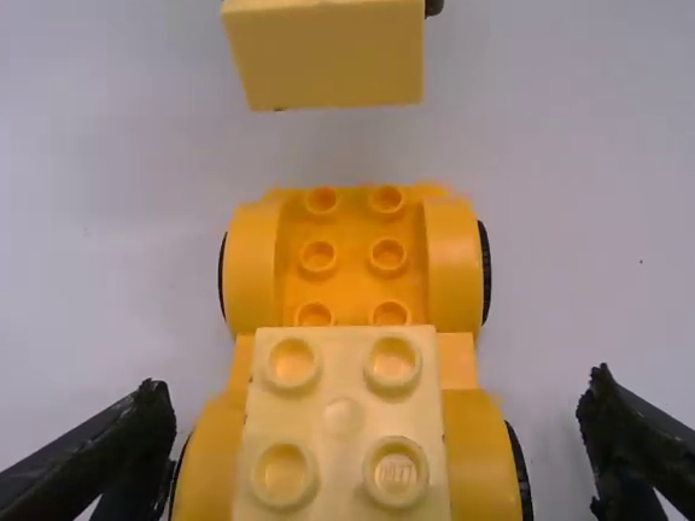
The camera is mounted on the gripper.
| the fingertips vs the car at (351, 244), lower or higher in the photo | lower |
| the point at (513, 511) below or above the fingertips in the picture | below |
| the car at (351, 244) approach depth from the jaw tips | 3 cm |
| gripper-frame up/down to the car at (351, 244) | up 2 cm |
